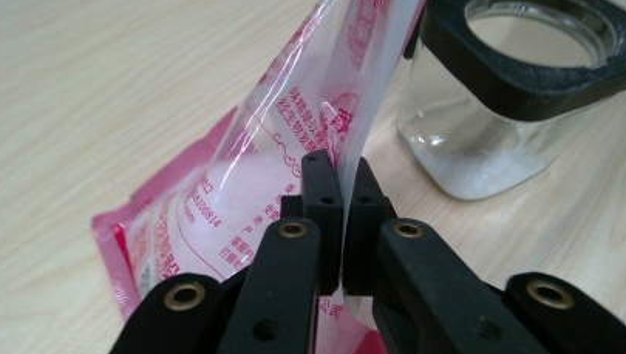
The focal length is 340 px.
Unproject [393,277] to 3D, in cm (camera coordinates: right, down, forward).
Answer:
(1.6, 2.1, 6.9)

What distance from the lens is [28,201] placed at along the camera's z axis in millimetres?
190

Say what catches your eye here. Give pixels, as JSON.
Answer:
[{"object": "pink-and-white printed sachet", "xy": [291, 149]}]

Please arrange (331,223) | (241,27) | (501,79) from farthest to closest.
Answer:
1. (241,27)
2. (501,79)
3. (331,223)

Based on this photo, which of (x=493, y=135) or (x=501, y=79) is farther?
(x=493, y=135)

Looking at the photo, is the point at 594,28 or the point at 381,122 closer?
the point at 594,28

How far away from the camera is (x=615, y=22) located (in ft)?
0.447

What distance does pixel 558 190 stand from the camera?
0.188 metres

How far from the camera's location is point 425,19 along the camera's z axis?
0.146 meters

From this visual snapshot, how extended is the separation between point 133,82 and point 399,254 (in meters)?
0.248

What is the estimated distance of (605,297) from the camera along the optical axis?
156mm

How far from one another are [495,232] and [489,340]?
0.478 ft

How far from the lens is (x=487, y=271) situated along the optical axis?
0.538 feet

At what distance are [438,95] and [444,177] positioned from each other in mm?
68

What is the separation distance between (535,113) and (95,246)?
0.212 m

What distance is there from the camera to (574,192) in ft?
0.614

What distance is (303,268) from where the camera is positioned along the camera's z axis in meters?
0.063

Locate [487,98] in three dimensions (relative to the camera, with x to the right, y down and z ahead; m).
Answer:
(0.067, -0.030, 0.129)
